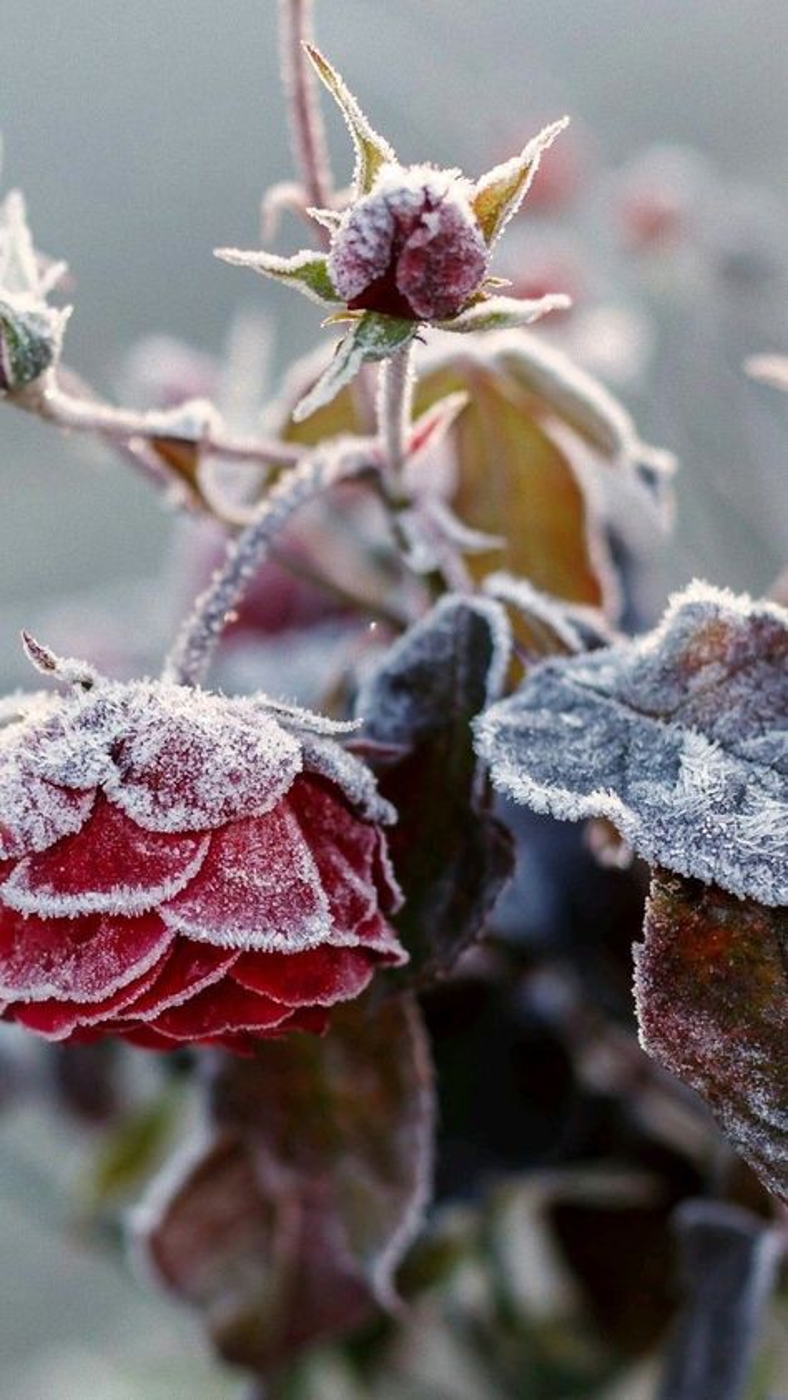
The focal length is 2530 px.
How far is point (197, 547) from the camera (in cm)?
50.3
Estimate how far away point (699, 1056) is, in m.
0.291
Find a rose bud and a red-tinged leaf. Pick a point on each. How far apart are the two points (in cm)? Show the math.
Rose bud: pixel (406, 248), depth ≈ 28.1 cm
Red-tinged leaf: pixel (441, 777), depth ≈ 33.0 cm
Offset across the image ≈ 6.0 cm
Depth offset = 33.0 - 28.1 = 4.9 cm
Straight-line distance = √(offset across the image² + depth offset²) = √(6.0² + 4.9²) = 7.7 cm
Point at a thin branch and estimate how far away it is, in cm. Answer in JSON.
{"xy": [148, 426], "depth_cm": 33.8}
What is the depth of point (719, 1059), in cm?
29.0
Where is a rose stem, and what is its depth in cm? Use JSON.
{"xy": [251, 561], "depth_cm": 32.4}
